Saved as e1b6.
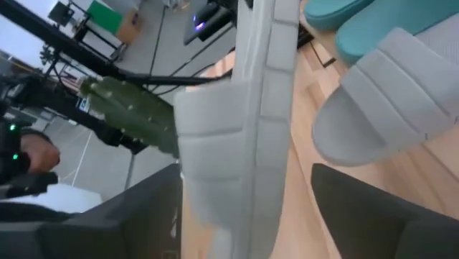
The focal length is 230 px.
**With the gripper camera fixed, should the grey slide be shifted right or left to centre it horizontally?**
left

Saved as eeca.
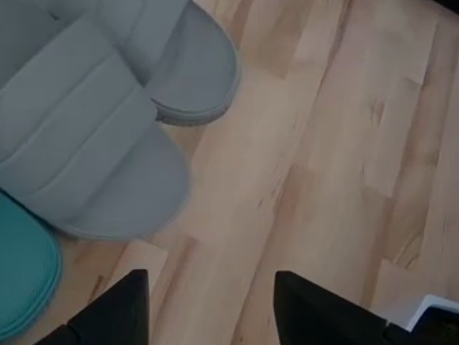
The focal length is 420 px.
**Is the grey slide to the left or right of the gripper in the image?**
left

